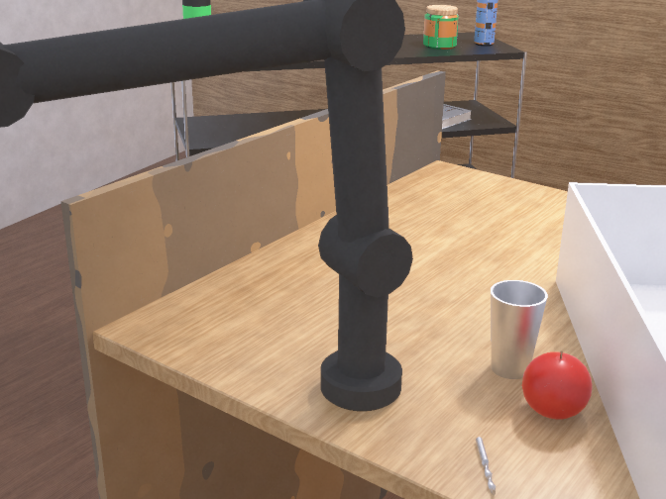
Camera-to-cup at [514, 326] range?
Approximately 108.9 cm.
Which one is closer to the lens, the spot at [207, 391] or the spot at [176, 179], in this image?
The spot at [207, 391].
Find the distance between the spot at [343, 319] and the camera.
Approximately 104.4 cm.
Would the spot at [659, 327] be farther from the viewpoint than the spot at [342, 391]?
Yes.
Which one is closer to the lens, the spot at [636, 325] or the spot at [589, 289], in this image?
The spot at [636, 325].
